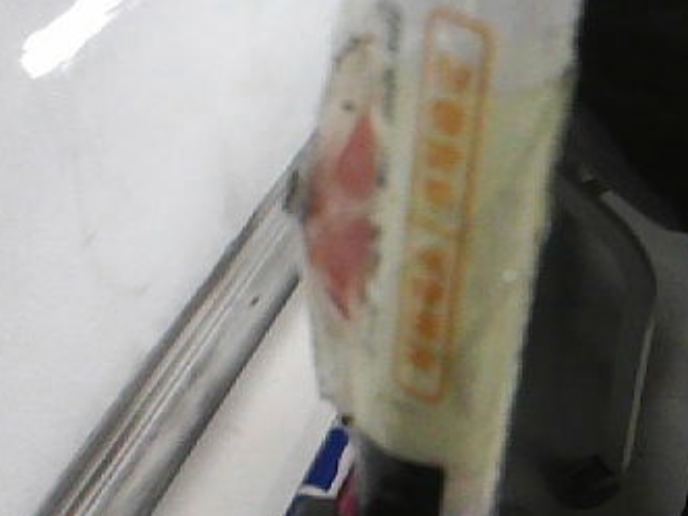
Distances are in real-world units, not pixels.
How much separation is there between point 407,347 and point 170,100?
17.8 cm

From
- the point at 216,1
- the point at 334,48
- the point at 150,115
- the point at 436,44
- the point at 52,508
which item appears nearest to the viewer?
the point at 436,44

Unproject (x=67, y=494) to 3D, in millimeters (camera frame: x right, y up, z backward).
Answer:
(-56, -48, -211)

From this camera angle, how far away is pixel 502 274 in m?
0.085

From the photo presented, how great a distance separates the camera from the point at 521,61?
75 mm

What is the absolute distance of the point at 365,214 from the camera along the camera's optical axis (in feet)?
0.313

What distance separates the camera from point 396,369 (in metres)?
0.090

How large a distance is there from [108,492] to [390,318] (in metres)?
0.145

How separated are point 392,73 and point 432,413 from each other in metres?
0.031

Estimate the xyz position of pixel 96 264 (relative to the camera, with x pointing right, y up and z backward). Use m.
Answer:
(-0.054, -0.001, -0.229)

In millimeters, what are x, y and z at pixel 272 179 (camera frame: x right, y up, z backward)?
(-19, 21, -274)

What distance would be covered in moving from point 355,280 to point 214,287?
0.158 metres

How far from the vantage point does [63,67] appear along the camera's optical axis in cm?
23.3

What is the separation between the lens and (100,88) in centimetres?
23.9

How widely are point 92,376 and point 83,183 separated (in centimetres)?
4.2

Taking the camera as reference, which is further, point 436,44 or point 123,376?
point 123,376

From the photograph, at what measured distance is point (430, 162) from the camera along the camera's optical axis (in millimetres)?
79

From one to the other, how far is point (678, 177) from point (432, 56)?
918mm

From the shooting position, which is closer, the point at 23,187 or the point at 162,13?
the point at 23,187

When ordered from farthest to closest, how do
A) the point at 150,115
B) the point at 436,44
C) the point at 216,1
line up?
the point at 216,1
the point at 150,115
the point at 436,44

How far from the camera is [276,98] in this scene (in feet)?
0.923

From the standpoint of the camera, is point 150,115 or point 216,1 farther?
point 216,1

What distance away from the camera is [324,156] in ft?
0.337
